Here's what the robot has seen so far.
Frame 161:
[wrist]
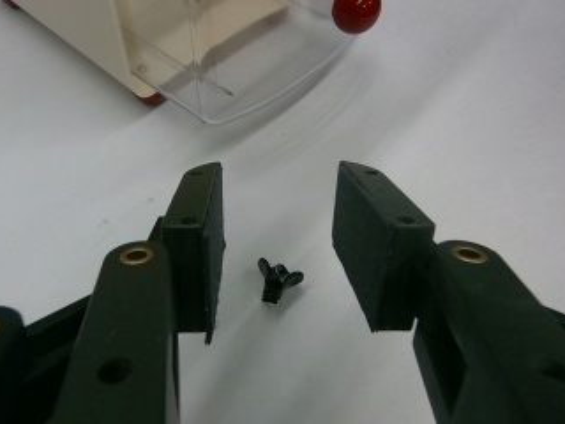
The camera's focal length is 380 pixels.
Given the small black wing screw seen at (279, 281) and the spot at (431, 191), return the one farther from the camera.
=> In terms of distance to the camera, between the small black wing screw seen at (279, 281) and the spot at (431, 191) the larger belongs to the spot at (431, 191).
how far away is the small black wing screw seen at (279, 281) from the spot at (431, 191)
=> The vector from the spot at (431, 191) to the small black wing screw seen at (279, 281) has a length of 3.2 inches.
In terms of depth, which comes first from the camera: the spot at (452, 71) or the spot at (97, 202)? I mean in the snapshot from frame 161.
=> Of the spot at (452, 71) and the spot at (97, 202), the one in front from the camera's view is the spot at (97, 202).
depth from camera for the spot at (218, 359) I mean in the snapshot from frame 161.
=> The spot at (218, 359) is at a depth of 4.9 inches.
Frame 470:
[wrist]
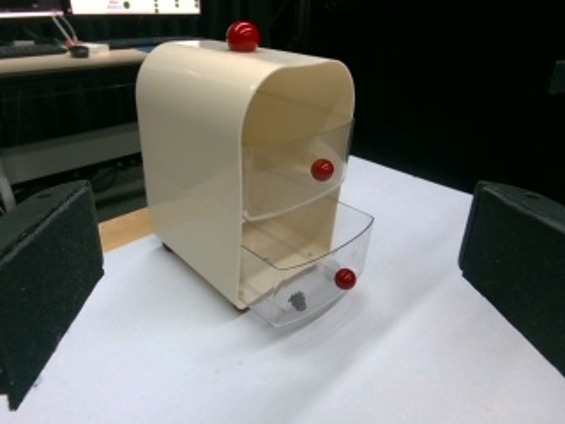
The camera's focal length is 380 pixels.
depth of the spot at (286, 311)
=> The scene depth at the spot at (286, 311) is 11.8 inches.
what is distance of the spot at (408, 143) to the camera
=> From the lens, the spot at (408, 143) is about 43.1 inches away.
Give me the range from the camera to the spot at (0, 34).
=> The spot at (0, 34) sits 54.5 inches from the camera.
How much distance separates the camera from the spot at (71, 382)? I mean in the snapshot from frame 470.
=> From the look of it, the spot at (71, 382) is 10.9 inches from the camera.
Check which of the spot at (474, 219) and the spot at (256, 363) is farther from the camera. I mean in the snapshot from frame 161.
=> Comparing the spot at (256, 363) and the spot at (474, 219), the more distant object is the spot at (474, 219).
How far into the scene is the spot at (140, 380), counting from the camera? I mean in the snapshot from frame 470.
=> The depth of the spot at (140, 380) is 11.2 inches.
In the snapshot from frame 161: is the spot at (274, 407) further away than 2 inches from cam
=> Yes.
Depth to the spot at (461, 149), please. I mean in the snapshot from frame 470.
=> The picture puts the spot at (461, 149) at a depth of 38.5 inches.
